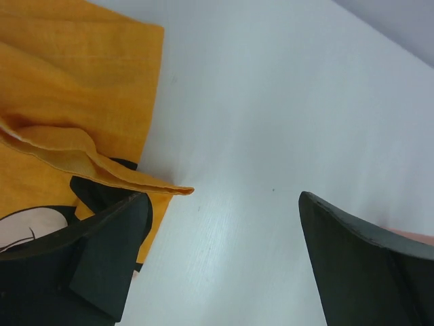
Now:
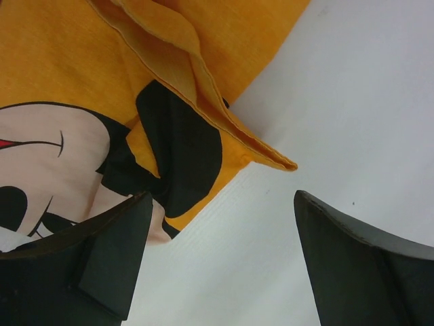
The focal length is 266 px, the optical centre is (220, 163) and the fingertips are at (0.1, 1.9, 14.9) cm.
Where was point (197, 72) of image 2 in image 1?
[90, 156]
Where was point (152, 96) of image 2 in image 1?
[79, 181]
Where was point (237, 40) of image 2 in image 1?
[119, 123]
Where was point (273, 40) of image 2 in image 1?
[143, 113]
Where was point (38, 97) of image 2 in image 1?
[7, 211]
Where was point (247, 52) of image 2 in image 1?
[129, 127]
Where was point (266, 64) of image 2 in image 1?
[147, 129]
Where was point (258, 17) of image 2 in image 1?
[126, 105]
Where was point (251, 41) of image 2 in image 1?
[129, 120]
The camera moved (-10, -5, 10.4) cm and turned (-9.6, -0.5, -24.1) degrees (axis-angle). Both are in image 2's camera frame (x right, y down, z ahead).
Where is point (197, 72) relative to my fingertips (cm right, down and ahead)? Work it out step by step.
Match in image 1: (90, 156)
Lens distortion: small
Corrected for the turn = (90, 156) rotated by (9.6, 0.5, 24.1) degrees = (112, 58)
Shift in x = 112 - 197 = -85 px
Pixels from centre = 112 - 220 = -108 px
Depth = (focal length × move right - pixels from centre × move ahead) / shift = (266 × (-10) - (-108) × 10.4) / (-85) = (-2660 - (-1123.2)) / (-85) = -1536.8 / (-85) = 18.1 cm
Right of the camera = (x - centre x) × depth / focal length = (197 - 220) × 18.1 / 266 = -1.6 cm
Down from the camera = (y - centre y) × depth / focal length = (72 - 163) × 18.1 / 266 = -6.2 cm
Offset = (right, down, depth) - fingertips = (-1.6, -6.2, 18.1) - (0.1, 1.9, 14.9) = (-1.7, -8.1, 3.2) cm
Between the fingers? no
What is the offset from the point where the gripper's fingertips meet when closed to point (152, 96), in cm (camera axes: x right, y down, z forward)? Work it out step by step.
Match in image 1: (79, 181)
Lens distortion: small
Corrected for the turn = (79, 181) rotated by (9.6, 0.5, 24.1) degrees = (93, 78)
Shift in x = 93 - 152 = -59 px
Pixels from centre = 93 - 220 = -127 px
Depth = (focal length × move right - pixels from centre × move ahead) / shift = (266 × (-10) - (-127) × 10.4) / (-59) = (-2660 - (-1320.8)) / (-59) = -1339.2 / (-59) = 22.7 cm
Right of the camera = (x - centre x) × depth / focal length = (152 - 220) × 22.7 / 266 = -5.8 cm
Down from the camera = (y - centre y) × depth / focal length = (96 - 163) × 22.7 / 266 = -5.7 cm
Offset = (right, down, depth) - fingertips = (-5.8, -5.7, 22.7) - (0.1, 1.9, 14.9) = (-5.9, -7.6, 7.8) cm
Between the fingers? no
